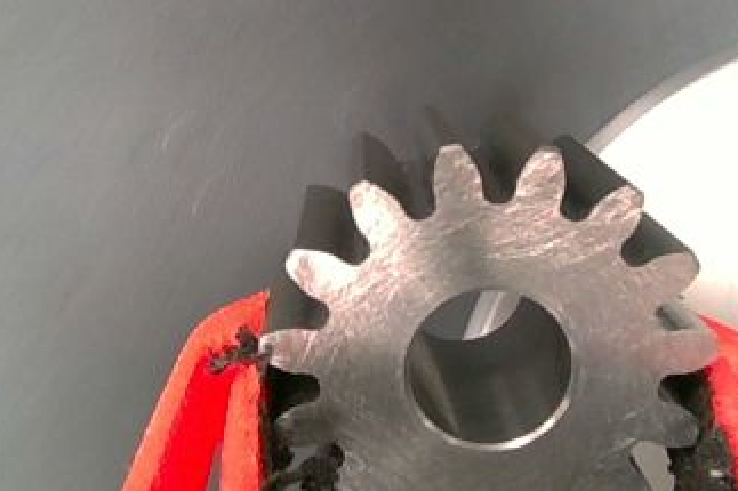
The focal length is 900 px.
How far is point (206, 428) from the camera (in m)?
0.08
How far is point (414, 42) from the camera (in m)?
0.13
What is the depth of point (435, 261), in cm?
7.7
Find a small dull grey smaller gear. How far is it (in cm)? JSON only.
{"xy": [485, 435], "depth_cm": 8.2}
